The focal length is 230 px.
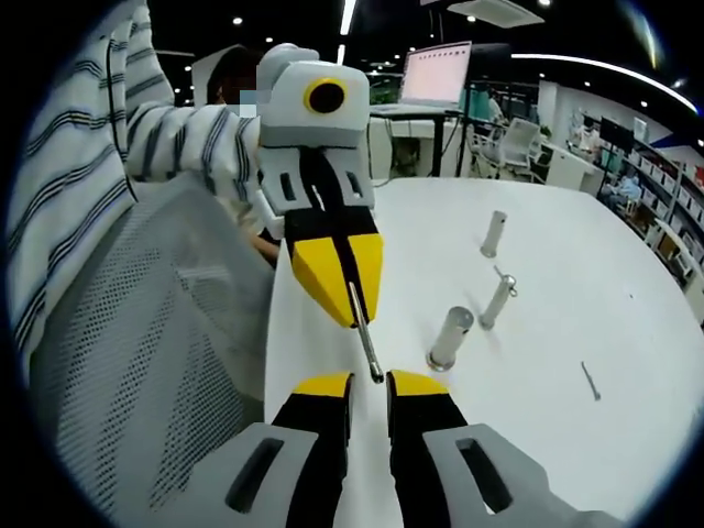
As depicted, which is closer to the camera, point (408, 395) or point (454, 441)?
point (454, 441)

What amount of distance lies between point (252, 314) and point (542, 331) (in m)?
0.324

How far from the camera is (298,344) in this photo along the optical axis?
20.4 centimetres

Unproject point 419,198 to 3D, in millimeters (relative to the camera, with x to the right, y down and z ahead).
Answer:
(112, -140, 437)

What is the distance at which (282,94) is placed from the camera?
105 mm

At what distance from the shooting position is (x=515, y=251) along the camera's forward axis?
1.001 ft

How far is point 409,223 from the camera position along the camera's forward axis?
14.18 inches

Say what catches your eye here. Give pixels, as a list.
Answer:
- cotter pin [363, 331]

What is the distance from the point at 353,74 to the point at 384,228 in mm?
254

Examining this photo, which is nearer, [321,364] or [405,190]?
[321,364]

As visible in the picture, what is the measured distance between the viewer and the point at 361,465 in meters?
0.123

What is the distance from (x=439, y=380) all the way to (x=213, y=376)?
19.4cm

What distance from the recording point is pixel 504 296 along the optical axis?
0.581 ft

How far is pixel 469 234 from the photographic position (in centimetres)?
33.7

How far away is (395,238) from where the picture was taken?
331 mm

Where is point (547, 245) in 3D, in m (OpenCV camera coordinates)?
(0.325, -0.041, 0.317)

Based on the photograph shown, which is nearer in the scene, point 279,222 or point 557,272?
point 279,222

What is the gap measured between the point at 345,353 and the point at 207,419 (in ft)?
0.462
